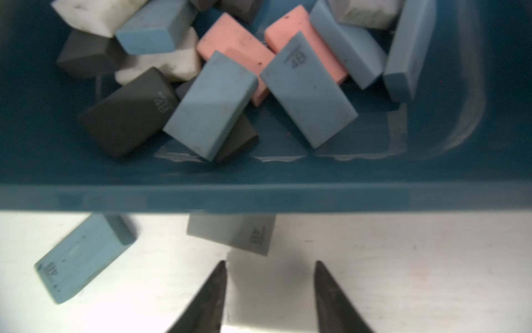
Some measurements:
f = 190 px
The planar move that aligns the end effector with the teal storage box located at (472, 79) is 106 millimeters right and 82 millimeters up.
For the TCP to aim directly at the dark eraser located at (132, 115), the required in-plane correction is 69 millimeters left and 67 millimeters up.
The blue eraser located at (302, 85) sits 84 millimeters from the camera.
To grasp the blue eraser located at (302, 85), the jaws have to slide right.
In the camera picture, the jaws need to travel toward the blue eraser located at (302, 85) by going up.
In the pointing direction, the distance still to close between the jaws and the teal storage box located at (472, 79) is 44 millimeters.
